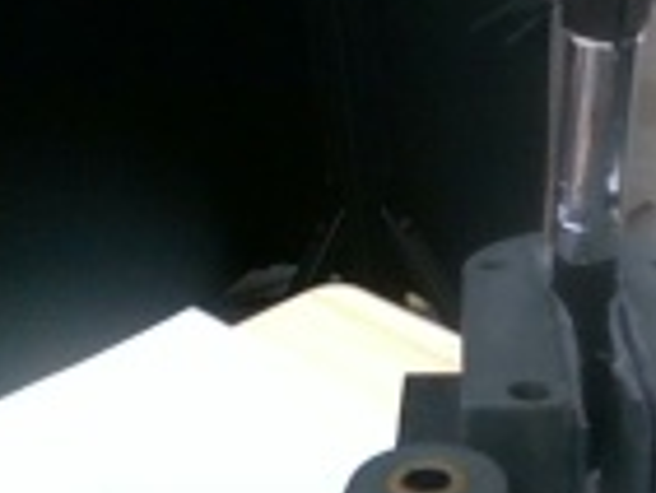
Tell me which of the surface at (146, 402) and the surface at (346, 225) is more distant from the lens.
It's the surface at (346, 225).
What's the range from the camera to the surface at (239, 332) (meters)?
The camera is 0.58 m from the surface at (239, 332).
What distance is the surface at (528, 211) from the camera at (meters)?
It's 1.32 m away.
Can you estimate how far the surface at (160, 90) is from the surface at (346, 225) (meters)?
Around 0.36 m, point to point.
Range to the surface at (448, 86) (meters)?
It's 1.32 m away.
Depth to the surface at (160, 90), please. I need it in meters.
Around 1.29 m.
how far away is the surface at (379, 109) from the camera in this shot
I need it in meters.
I'd say 1.45 m.
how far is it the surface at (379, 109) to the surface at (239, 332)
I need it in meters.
My estimate is 0.91 m.
